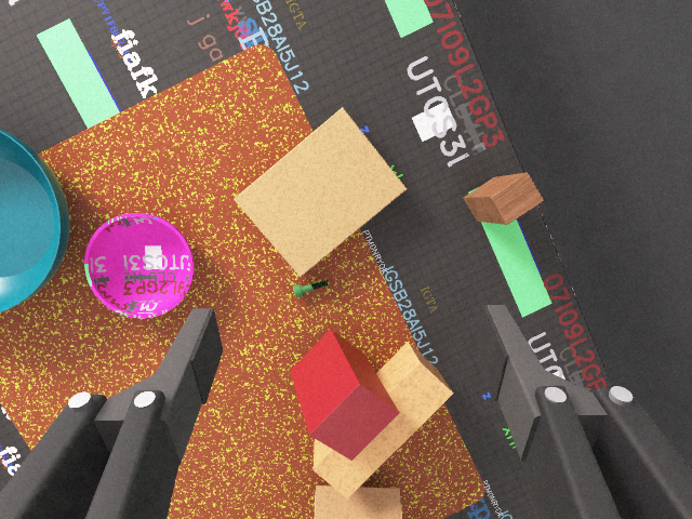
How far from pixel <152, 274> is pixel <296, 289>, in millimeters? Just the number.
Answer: 125
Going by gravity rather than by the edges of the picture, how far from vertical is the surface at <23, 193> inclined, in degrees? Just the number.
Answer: 90
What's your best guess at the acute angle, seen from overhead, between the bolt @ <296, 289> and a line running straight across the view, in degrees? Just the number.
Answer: 16
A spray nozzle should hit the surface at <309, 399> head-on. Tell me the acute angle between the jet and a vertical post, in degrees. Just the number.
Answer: 70
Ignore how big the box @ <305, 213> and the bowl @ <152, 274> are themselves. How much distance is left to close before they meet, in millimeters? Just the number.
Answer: 51
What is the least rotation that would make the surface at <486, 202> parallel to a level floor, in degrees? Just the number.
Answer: 90
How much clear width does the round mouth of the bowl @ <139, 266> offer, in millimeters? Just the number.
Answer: 81
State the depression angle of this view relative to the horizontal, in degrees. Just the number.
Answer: 82
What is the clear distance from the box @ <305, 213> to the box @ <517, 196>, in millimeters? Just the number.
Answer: 54
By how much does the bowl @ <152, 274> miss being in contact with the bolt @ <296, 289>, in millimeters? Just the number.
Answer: 83
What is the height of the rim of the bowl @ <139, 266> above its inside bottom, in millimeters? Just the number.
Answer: 21
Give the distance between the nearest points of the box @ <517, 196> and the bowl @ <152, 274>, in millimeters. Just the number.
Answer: 235
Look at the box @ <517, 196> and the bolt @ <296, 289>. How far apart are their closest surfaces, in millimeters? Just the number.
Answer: 139
